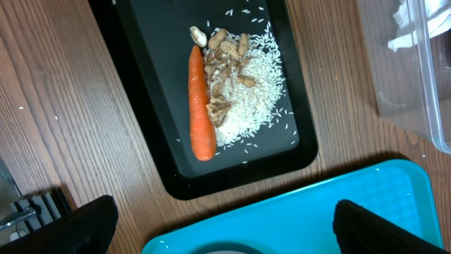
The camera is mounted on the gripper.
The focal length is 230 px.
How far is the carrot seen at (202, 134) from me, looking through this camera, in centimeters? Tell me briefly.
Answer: 26.8 centimeters from the camera.
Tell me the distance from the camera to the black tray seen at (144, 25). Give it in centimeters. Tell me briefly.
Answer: 26.7 centimeters, roughly.
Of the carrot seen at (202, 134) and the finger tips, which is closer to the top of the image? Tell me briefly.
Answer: The carrot seen at (202, 134) is closer to the top edge than the finger tips.
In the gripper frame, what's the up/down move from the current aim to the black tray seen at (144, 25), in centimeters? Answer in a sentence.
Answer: That's 6.2 centimeters up, gripper frame.
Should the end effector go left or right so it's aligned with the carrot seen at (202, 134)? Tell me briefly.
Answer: left
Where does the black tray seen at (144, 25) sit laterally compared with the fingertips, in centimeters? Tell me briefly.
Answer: 9.6 centimeters to the left or so.
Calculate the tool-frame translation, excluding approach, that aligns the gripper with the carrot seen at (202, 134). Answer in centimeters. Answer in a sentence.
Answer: Move 2.8 centimeters to the left and 5.3 centimeters down.
